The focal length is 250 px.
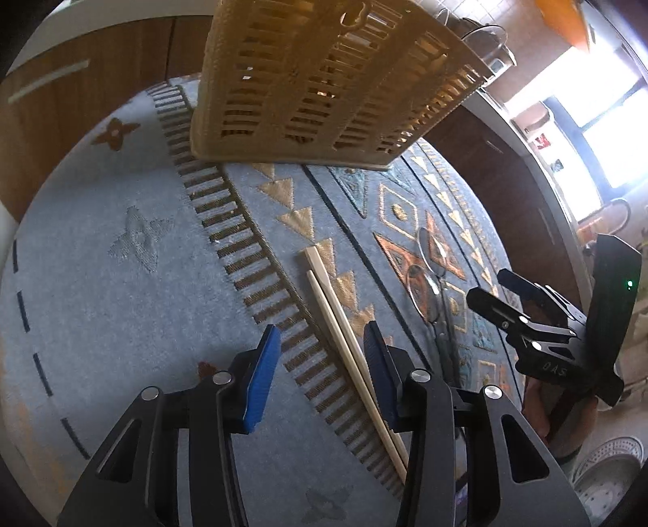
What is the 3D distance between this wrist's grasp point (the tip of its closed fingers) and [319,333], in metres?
0.016

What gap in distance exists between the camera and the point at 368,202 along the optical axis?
201 mm

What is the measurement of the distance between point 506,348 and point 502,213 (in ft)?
2.534

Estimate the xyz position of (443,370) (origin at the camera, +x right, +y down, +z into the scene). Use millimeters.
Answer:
(101, 86, 181)

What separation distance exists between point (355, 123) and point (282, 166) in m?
0.062

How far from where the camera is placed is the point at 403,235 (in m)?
0.207

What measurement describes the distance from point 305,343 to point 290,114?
140 mm

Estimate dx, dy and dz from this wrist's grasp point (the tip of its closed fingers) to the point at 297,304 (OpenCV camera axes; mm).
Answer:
(-15, -14, 16)

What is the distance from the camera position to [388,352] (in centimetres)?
9.0

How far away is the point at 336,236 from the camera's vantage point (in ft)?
0.573

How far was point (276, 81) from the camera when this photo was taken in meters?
0.105

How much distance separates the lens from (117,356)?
0.296ft

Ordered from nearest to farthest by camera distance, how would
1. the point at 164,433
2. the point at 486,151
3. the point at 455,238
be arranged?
the point at 164,433
the point at 455,238
the point at 486,151

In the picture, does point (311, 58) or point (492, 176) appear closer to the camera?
point (311, 58)

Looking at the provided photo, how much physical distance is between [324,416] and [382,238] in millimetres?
137

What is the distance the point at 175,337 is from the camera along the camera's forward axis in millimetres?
110

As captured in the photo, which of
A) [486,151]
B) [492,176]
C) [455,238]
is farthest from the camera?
[492,176]

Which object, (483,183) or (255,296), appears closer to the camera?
(255,296)

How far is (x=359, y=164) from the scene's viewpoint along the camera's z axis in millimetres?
207

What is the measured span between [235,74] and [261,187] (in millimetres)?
81

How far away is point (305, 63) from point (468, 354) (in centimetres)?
26.4

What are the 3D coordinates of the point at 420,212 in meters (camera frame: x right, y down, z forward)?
(0.097, -0.056, 0.231)

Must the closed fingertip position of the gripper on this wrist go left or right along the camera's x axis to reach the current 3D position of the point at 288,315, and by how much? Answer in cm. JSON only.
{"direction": "left", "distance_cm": 2.0}

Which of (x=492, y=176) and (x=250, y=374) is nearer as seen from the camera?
(x=250, y=374)

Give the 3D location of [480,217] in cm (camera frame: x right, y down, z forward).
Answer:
(22.6, -7.3, 30.3)

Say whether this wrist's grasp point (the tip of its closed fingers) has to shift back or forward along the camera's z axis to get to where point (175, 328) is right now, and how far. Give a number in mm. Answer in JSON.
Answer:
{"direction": "back", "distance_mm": 20}

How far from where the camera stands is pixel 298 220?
0.165m
